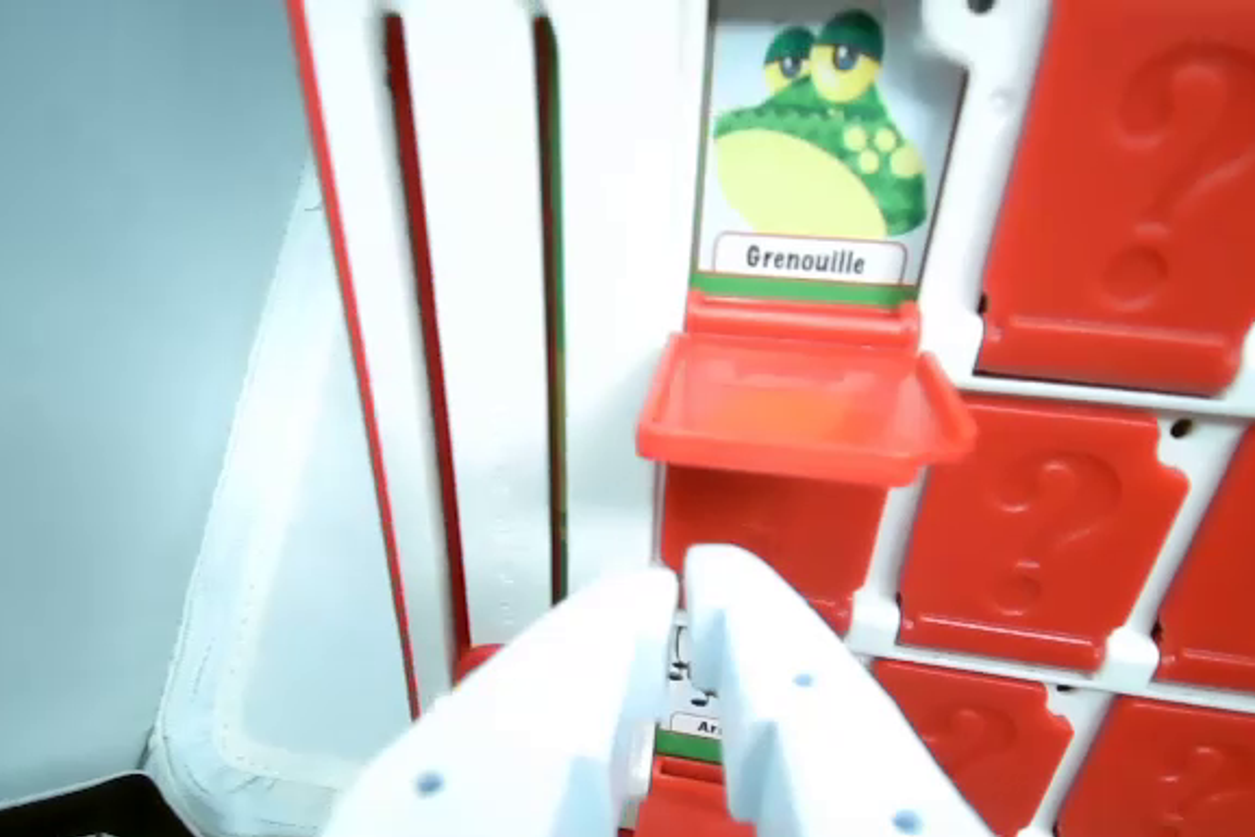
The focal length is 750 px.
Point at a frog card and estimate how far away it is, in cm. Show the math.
Position in the image: (829, 118)
Opposite edges: (703, 138), (948, 157)
Span in pixels = √((948 − 703)² + (157 − 138)²) = 246 px
Actual span ≈ 2.5 cm
Distance = focal length × actual span ÷ span in pixels = 750 × 2.5 ÷ 246 = 7.6 cm
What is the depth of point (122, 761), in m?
0.156
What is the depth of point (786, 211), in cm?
8.4
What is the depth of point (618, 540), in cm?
10.4
